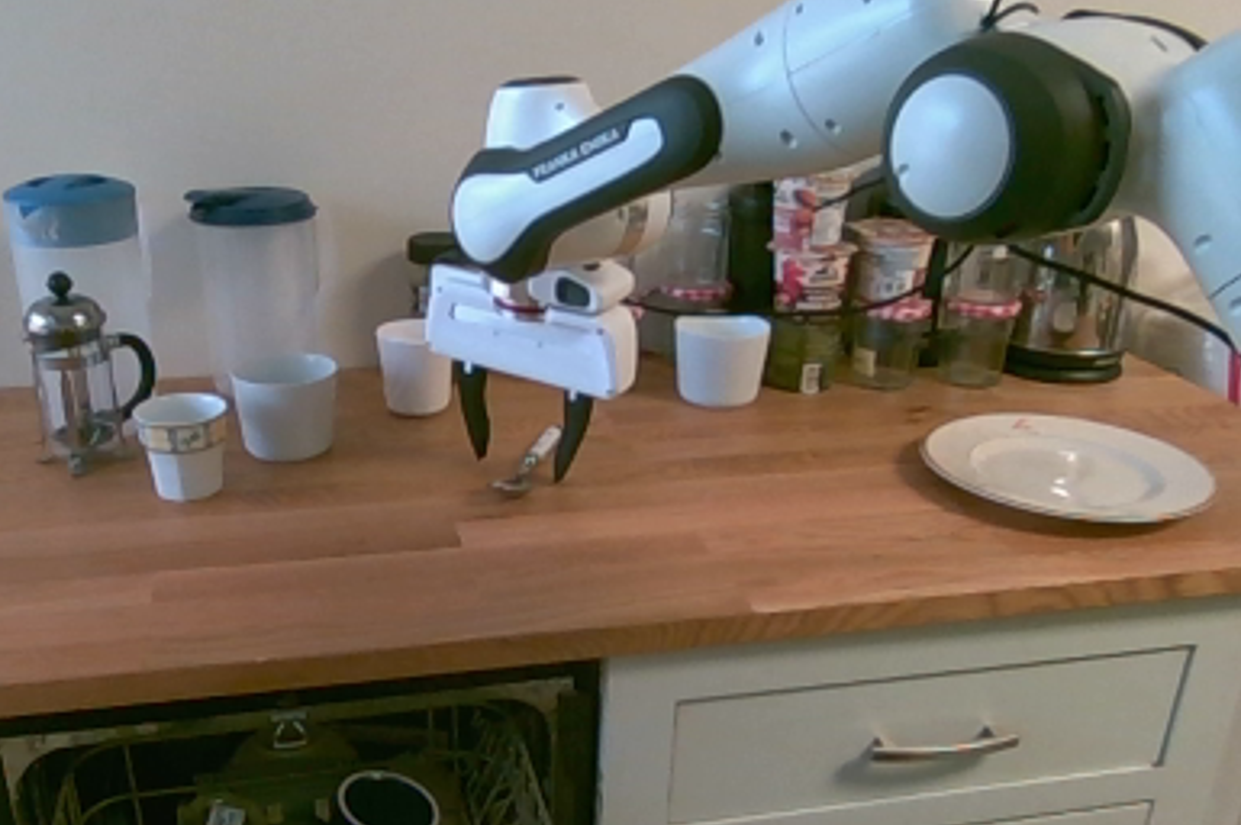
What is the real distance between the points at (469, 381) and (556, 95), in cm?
28.2
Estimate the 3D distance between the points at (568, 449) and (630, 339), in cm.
11.9
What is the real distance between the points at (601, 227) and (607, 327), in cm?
12.4
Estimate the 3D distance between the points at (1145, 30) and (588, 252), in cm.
40.9
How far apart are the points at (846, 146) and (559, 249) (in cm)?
23.0
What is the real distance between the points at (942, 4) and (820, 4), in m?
0.081
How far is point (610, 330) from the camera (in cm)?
107.0
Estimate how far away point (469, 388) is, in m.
1.189
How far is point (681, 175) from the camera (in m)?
0.825
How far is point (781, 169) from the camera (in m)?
0.816
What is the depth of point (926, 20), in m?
0.698
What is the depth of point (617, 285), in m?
1.074
